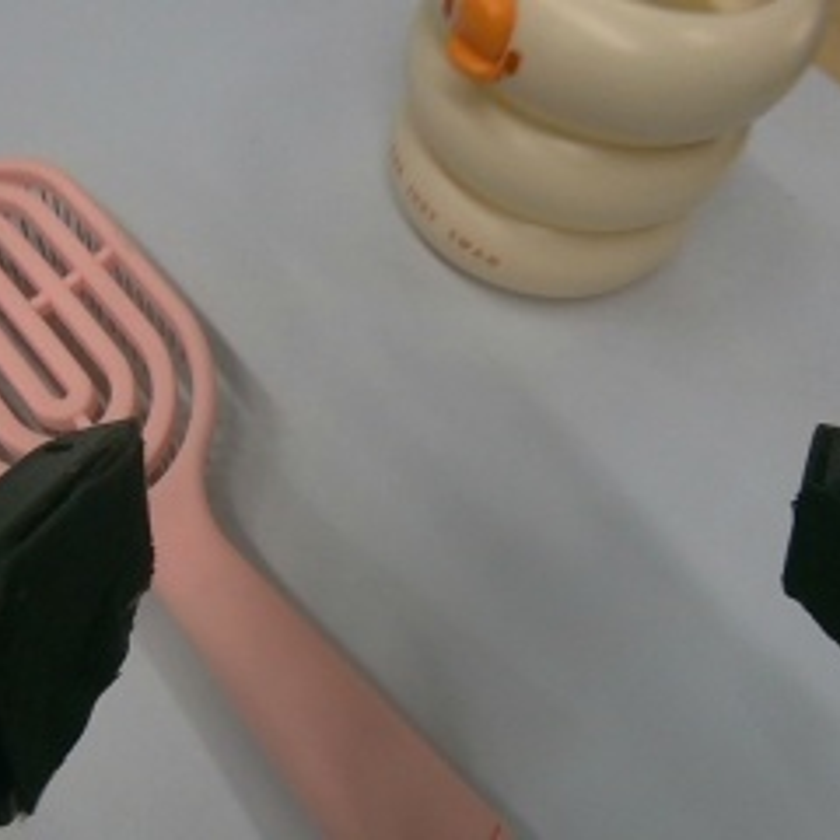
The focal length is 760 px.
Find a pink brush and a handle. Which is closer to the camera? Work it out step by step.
Pink brush: pixel (1, 330), depth ≈ 18.4 cm
Handle: pixel (379, 789), depth ≈ 15.4 cm
Comparison: 15.4 < 18.4
Answer: handle
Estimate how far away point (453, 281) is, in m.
0.247
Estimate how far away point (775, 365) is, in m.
0.251
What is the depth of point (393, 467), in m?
0.216
